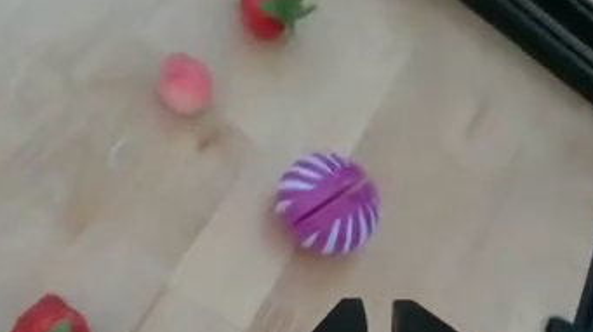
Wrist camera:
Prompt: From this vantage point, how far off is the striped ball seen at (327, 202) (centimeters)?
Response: About 28 centimeters

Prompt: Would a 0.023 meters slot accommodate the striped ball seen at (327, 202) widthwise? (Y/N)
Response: N

